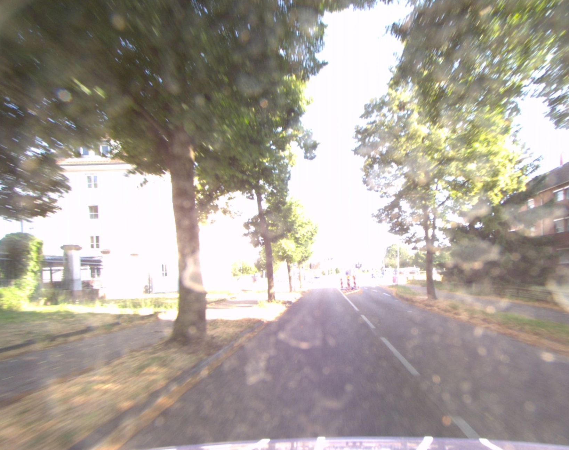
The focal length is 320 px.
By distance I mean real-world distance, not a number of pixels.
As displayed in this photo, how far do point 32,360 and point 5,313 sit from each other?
34.9 feet

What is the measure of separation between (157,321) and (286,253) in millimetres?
15461

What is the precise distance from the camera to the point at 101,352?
286 inches

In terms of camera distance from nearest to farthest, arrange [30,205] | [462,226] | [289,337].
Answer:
[289,337]
[30,205]
[462,226]

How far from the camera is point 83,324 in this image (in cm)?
1165

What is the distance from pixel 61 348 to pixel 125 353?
1.87 meters

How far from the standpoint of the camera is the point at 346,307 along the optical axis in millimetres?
15523

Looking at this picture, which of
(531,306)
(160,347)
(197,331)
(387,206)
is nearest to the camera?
(197,331)

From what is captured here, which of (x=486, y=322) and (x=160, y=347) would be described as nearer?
(x=160, y=347)

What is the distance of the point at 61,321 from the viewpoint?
12.7 meters

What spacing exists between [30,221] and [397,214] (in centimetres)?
1433

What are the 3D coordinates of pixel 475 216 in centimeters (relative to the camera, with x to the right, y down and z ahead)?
(1595, -72, 2497)

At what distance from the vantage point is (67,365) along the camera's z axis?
613cm

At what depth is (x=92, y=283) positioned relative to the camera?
88.9 ft

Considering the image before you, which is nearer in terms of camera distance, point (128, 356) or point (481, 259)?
point (128, 356)

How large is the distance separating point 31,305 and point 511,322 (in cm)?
2166

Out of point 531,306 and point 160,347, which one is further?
point 531,306

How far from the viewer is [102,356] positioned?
22.4 feet

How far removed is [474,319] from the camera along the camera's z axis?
9.50 meters

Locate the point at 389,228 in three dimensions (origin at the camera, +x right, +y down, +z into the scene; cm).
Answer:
(573, 19, 1663)

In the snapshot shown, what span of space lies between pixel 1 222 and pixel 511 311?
16938 mm

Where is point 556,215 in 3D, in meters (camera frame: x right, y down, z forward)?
(22.44, -0.92, 23.96)

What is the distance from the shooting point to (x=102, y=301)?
22.6m
